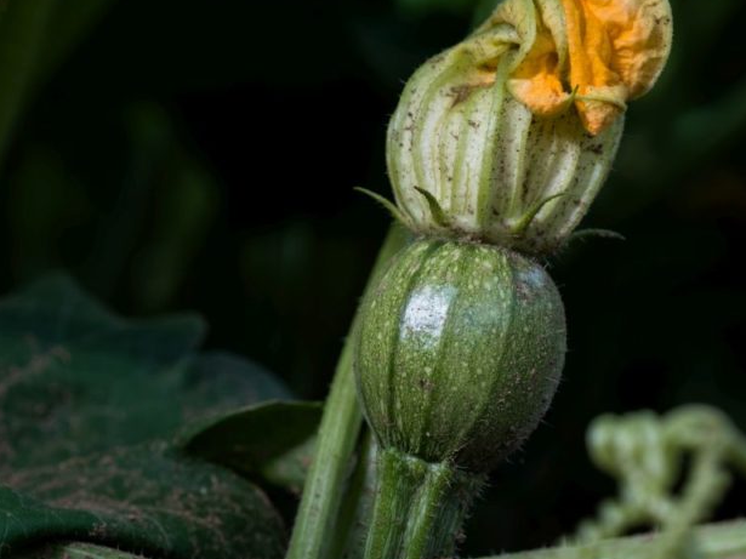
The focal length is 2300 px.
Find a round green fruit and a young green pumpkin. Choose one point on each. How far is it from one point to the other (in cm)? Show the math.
Round green fruit: pixel (459, 353), depth ~ 44.3 cm
Young green pumpkin: pixel (485, 237), depth ~ 45.5 cm
Gap across the image ~ 2.4 cm
Depth gap = 45.5 - 44.3 = 1.2 cm
Straight-line distance = sqrt(gap across the image**2 + depth gap**2) = sqrt(2.4**2 + 1.2**2) = 2.7 cm
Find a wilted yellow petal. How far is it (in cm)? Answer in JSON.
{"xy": [615, 29], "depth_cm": 44.6}
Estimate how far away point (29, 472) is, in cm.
52.5
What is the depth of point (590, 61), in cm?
44.7
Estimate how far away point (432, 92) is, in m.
0.459
